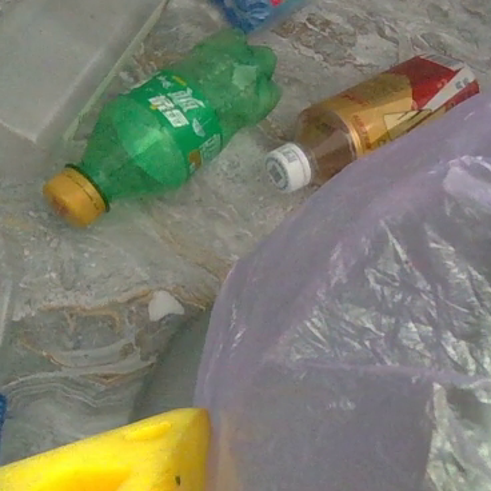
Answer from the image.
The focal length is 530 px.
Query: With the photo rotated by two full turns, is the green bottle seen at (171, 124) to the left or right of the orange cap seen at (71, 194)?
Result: right
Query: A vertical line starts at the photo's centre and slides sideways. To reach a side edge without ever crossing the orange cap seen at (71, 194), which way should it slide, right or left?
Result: right
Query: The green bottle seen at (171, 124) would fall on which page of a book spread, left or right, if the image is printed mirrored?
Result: right
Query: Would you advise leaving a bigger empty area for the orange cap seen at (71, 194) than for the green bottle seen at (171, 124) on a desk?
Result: no
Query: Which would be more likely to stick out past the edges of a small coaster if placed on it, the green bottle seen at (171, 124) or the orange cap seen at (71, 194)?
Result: the green bottle
